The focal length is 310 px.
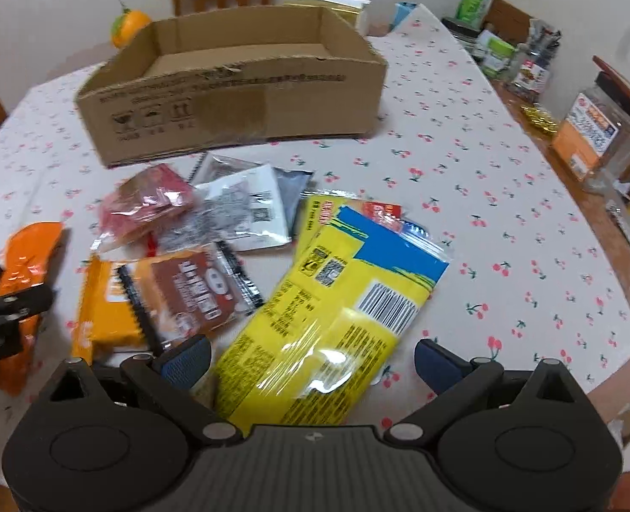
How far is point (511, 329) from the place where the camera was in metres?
0.18

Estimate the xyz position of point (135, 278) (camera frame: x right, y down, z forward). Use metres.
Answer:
(-0.095, 0.011, 0.148)

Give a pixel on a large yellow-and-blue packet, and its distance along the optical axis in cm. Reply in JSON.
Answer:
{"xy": [324, 314], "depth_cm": 14.5}

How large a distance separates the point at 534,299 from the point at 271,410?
0.20m

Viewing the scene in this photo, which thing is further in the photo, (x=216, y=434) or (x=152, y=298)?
(x=152, y=298)

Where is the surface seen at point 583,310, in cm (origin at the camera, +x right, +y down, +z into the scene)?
(23.1, 4.5, 19.6)

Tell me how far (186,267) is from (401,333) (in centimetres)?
11.6

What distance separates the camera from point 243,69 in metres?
0.20

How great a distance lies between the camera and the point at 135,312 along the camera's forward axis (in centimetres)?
13.3

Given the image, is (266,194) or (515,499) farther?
(266,194)

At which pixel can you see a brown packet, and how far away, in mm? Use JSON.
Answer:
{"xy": [189, 297], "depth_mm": 154}

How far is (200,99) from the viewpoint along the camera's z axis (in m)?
0.21

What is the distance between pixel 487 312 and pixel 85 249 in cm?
29.0

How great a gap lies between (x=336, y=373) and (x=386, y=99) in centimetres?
30.8

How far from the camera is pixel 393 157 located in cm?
26.6

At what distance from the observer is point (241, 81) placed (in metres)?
0.20

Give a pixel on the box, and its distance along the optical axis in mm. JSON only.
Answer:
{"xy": [240, 93], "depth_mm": 212}

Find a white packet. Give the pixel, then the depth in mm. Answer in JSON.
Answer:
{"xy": [243, 212], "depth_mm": 190}

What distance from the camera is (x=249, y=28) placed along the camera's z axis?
0.35 m

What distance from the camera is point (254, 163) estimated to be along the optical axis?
0.733ft
